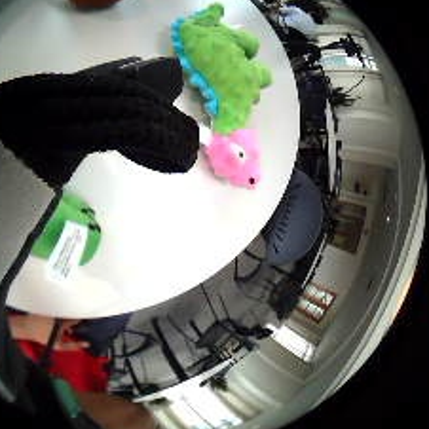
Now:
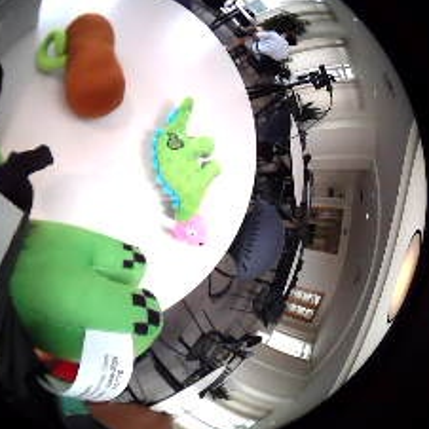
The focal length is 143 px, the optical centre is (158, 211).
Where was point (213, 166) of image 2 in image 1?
[262, 68]
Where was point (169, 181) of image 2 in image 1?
[201, 64]
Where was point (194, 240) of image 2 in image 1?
[243, 171]
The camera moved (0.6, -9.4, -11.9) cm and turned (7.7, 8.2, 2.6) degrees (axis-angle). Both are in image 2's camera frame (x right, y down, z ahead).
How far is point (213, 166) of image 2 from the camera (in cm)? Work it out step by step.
Same point in image 1: (262, 68)
Lens distortion: too large to triangulate
Depth by eye ~ 25.5 cm
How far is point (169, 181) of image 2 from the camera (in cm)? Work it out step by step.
Same point in image 1: (201, 64)
Lens distortion: too large to triangulate
Depth by eye ~ 25.7 cm
